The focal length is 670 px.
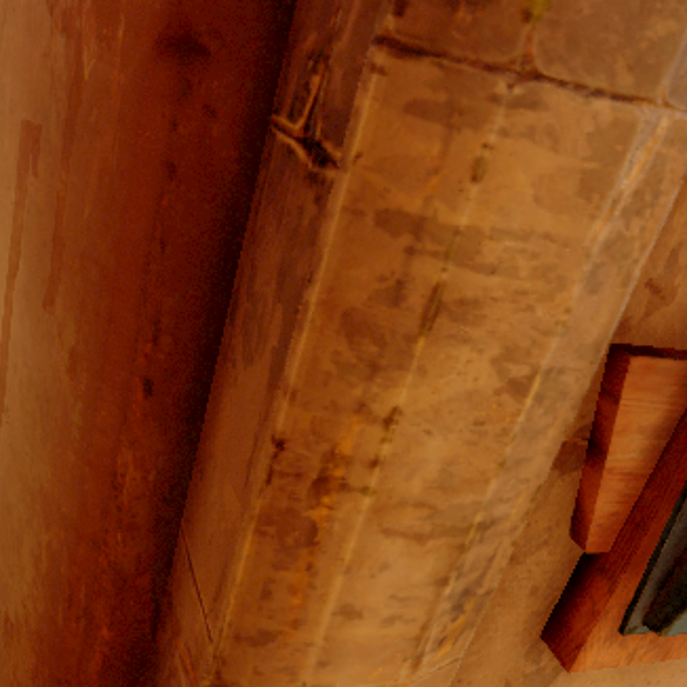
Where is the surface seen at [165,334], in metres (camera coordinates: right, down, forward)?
(-0.26, -0.01, 0.93)

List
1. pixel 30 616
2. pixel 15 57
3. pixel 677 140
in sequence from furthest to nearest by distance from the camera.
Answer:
pixel 30 616
pixel 15 57
pixel 677 140

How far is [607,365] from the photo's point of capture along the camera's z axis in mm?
903

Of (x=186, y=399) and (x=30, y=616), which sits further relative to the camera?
(x=30, y=616)

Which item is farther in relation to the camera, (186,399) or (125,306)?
(186,399)

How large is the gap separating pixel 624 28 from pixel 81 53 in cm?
73

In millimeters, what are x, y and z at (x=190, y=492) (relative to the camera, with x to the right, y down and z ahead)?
(-249, 235, 1067)

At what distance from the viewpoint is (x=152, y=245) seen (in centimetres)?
89

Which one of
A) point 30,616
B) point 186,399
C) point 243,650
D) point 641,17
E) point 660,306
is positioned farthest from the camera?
point 30,616

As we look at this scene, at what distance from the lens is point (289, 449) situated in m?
0.66

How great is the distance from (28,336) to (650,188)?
1.01 meters

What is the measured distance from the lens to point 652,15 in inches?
22.1

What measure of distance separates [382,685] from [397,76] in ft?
2.32

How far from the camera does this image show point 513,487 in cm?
80

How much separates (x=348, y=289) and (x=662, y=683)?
1.19 meters

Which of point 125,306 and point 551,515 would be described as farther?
point 551,515

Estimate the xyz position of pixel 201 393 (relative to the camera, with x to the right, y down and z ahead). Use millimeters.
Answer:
(-219, 73, 1001)

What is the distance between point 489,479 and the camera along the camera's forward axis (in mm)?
753

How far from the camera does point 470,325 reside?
64 cm

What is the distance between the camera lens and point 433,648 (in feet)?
2.87

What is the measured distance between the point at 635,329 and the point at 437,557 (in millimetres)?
377

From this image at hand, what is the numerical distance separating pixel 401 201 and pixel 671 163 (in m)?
0.28

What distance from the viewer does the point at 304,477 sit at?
67cm
